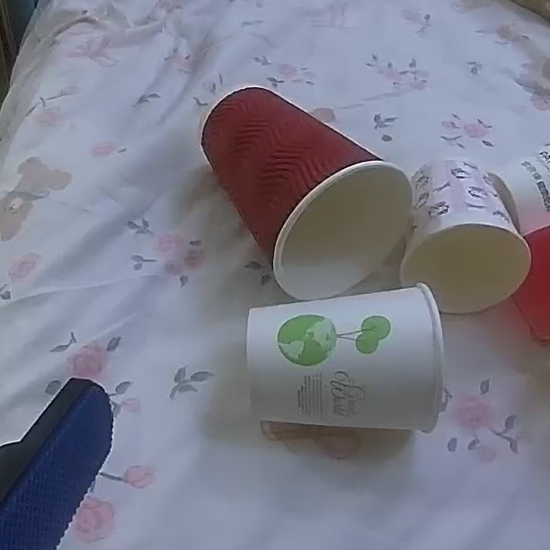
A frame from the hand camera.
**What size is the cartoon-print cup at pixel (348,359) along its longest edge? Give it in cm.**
approx. 8.1 centimeters

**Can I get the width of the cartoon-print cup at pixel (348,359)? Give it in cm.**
approx. 5.6 centimeters

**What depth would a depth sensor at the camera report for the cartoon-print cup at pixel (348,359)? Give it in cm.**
approx. 22.4 centimeters

